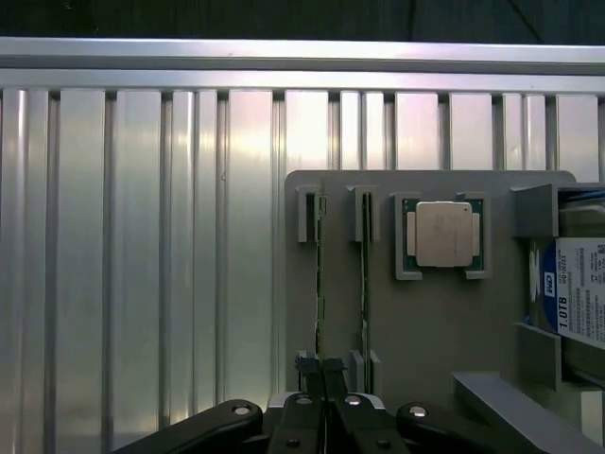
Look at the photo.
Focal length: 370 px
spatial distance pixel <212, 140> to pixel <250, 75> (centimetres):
5.4
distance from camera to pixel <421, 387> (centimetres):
25.4
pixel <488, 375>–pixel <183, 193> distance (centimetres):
24.7
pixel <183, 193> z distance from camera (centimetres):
26.3
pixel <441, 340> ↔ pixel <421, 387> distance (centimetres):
3.5
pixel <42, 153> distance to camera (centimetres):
26.1
